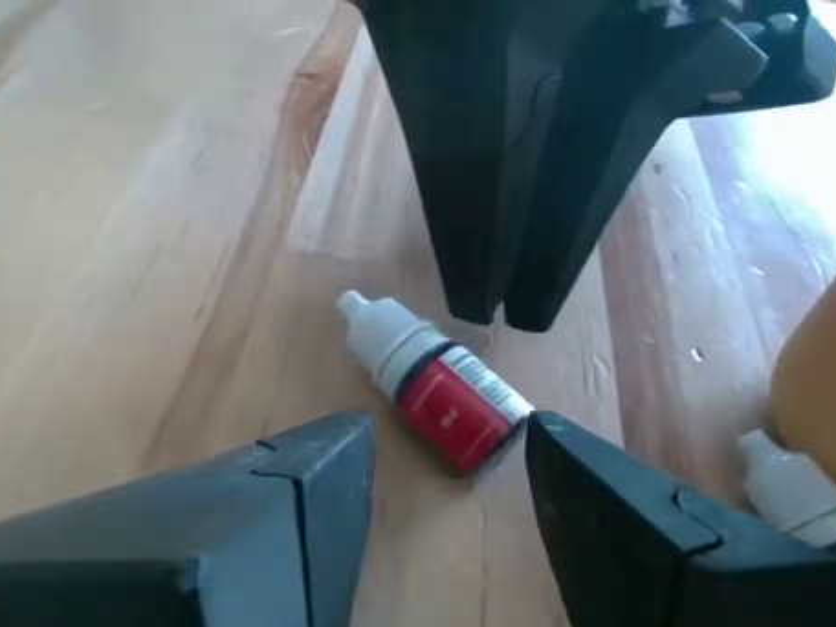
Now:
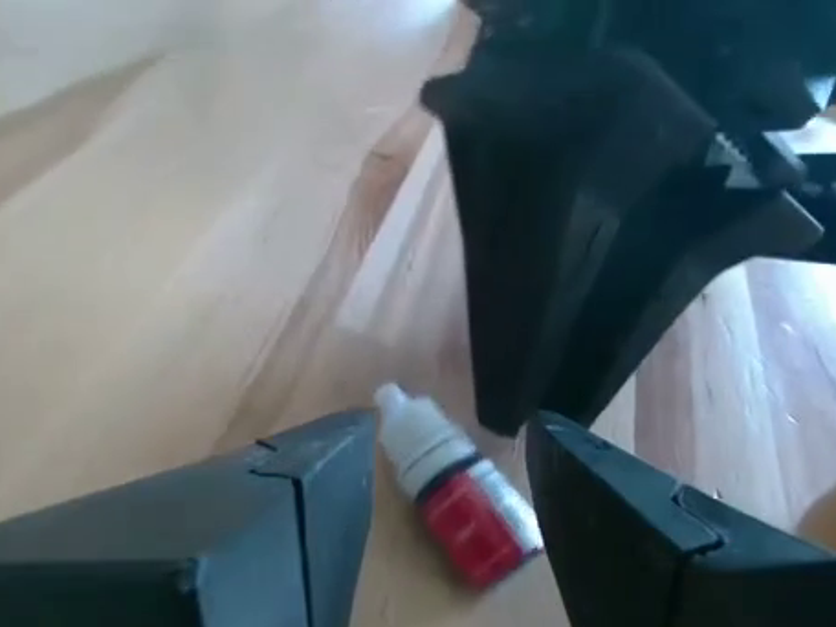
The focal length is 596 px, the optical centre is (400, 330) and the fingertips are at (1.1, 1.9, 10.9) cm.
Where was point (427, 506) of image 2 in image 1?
[407, 399]
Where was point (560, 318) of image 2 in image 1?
[514, 193]
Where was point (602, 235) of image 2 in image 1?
[545, 87]
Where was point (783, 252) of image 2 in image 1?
[731, 89]
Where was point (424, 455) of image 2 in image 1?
[396, 350]
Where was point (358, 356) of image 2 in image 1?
[314, 273]
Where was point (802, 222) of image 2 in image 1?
[745, 51]
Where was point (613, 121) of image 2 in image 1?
out of view
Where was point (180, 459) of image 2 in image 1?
[142, 415]
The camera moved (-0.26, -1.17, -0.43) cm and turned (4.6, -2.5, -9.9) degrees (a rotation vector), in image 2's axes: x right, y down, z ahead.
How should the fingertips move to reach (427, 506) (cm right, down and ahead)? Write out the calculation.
In image 1: (407, 399)
Lens distortion: small
Corrected for the turn = (407, 399) rotated by (-4.6, 2.5, 9.9) degrees = (417, 450)
Parallax in y = 450 − 506 = -56 px
Pixels from centre = 450 − 330 = 120 px
Depth = (focal length × move down − pixels from centre × move ahead) ÷ parallax = (596 × (-1.17) − 120 × (-0.43)) ÷ (-56) = (-697.32 − (-51.6)) ÷ (-56) = -645.72 ÷ (-56) = 11.5 cm
Right of the camera = (x − centre x) × depth ÷ focal length = (427 − 400) × 11.5 ÷ 596 = 0.5 cm
Down from the camera = (y − centre y) × depth ÷ focal length = (506 − 330) × 11.5 ÷ 596 = 3.4 cm
Offset = (right, down, depth) − fingertips = (0.5, 3.4, 11.5) − (1.1, 1.9, 10.9) = (-0.6, 1.5, 0.6) cm
Would the fingertips close on that exact spot? maybe
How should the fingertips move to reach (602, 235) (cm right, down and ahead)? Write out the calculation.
In image 1: (545, 87)
Lens distortion: small
Corrected for the turn = (545, 87) rotated by (-4.6, 2.5, 9.9) degrees = (604, 168)
Parallax in y = 168 − 235 = -67 px
Pixels from centre = 168 − 330 = -162 px
Depth = (focal length × move down − pixels from centre × move ahead) ÷ parallax = (596 × (-1.17) − (-162) × (-0.43)) ÷ (-67) = (-697.32 − 69.66) ÷ (-67) = -766.98 ÷ (-67) = 11.4 cm
Right of the camera = (x − centre x) × depth ÷ focal length = (602 − 400) × 11.4 ÷ 596 = 3.9 cm
Down from the camera = (y − centre y) × depth ÷ focal length = (235 − 330) × 11.4 ÷ 596 = -1.8 cm
Offset = (right, down, depth) − fingertips = (3.9, -1.8, 11.4) − (1.1, 1.9, 10.9) = (2.8, -3.7, 0.5) cm
Would the fingertips close on that exact spot? no
